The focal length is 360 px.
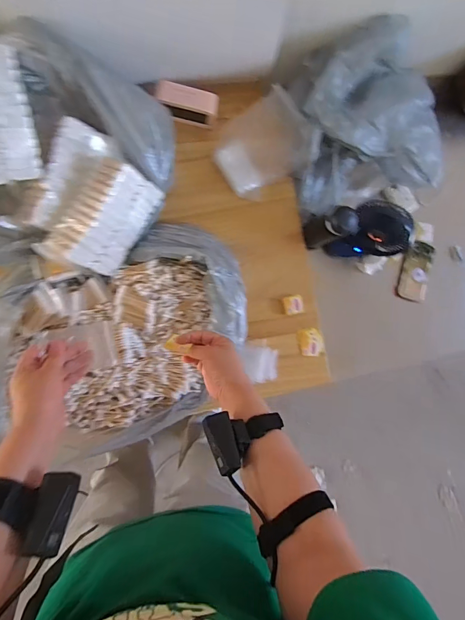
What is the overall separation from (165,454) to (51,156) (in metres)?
1.050

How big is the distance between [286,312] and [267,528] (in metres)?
0.515

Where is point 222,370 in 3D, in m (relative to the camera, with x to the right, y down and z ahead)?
(-0.015, 0.087, 0.531)

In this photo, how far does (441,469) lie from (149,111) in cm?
168.7

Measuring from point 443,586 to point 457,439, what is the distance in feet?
1.835

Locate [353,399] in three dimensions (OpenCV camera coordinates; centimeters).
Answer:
(48.1, 35.3, 144.0)

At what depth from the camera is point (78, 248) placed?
0.638m

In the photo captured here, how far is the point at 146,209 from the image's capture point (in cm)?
70.8

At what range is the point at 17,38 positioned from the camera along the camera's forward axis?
1.856ft

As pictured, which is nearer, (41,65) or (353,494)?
(41,65)

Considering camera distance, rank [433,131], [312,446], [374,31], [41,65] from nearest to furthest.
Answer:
1. [41,65]
2. [374,31]
3. [433,131]
4. [312,446]

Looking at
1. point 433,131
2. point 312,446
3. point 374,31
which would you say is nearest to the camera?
point 374,31

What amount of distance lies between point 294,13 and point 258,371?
2.443 ft

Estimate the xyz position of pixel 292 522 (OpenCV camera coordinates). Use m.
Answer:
(0.064, 0.225, 0.400)

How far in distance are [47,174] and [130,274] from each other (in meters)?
0.227

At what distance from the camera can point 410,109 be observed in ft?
2.595

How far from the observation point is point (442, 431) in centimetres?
155.2

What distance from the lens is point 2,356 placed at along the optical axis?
0.645 meters

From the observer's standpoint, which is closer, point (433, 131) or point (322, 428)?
point (433, 131)

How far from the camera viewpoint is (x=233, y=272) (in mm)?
792

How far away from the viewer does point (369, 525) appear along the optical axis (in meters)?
1.453

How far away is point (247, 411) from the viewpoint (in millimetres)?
499
